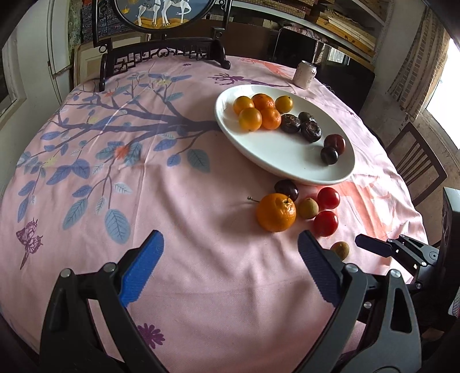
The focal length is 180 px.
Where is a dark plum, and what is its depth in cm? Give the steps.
Position in the image: (287, 189)
Endpoints: (276, 182), (299, 194)
Size in pixels = √((299 − 276)² + (194 − 182)²) = 26 px
Physical size ≈ 3.0 cm
Depth = focal length × physical size ÷ size in pixels = 180 × 3.0 ÷ 26 = 20.8 cm
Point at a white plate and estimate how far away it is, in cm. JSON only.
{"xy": [287, 161], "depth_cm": 24.3}
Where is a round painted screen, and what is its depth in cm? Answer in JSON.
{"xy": [164, 54], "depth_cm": 39.7}
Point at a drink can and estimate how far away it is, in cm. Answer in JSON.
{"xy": [305, 74], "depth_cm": 44.5}
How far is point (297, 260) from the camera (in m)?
0.164
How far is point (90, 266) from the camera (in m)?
0.116
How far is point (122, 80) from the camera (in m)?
0.344
